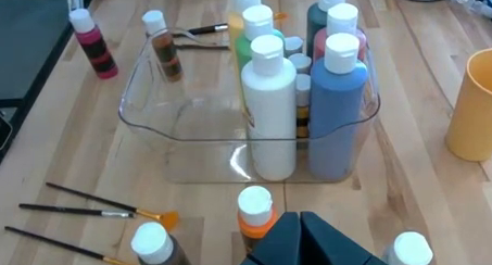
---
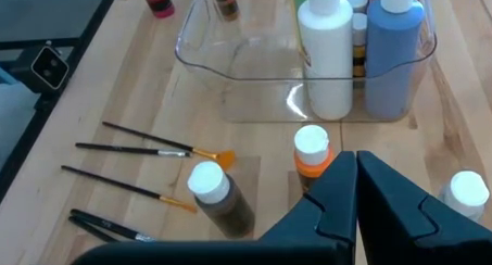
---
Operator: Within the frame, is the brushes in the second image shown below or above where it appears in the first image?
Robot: above
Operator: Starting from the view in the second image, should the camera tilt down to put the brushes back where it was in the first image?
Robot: no
